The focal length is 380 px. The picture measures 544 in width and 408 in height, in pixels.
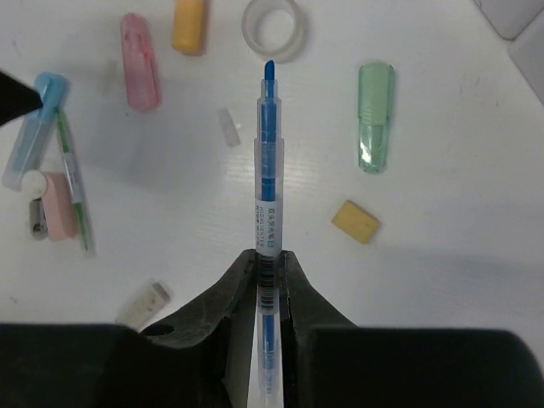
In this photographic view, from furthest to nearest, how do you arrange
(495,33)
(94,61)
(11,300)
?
(11,300)
(94,61)
(495,33)

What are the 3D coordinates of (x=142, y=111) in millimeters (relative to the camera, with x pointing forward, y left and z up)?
(352, 118, 84)

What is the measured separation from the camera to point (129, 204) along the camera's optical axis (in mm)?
357

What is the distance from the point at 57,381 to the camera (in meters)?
0.03

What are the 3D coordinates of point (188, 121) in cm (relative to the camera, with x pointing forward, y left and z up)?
(34.3, 7.4, 7.3)

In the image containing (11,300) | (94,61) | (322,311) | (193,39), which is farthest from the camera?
(11,300)

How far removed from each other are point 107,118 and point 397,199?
0.27 metres

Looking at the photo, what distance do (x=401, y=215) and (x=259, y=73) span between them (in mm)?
168

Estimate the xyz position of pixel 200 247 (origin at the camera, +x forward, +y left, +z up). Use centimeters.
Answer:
(34.3, 6.3, -3.9)

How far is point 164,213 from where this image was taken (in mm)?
350

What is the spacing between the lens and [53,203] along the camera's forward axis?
0.35 meters

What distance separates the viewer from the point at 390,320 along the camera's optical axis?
0.31 meters

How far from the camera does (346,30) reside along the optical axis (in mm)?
311

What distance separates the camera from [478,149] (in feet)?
0.95

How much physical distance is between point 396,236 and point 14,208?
36.6cm

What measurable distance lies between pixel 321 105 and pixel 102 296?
0.882ft

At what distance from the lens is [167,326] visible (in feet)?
0.25

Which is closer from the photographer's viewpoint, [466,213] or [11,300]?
[466,213]

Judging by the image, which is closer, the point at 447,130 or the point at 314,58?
the point at 447,130

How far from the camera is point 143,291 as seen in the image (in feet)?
1.17

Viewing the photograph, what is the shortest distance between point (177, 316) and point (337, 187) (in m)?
0.25

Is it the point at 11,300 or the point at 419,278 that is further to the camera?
the point at 11,300

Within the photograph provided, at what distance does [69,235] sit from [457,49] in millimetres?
367
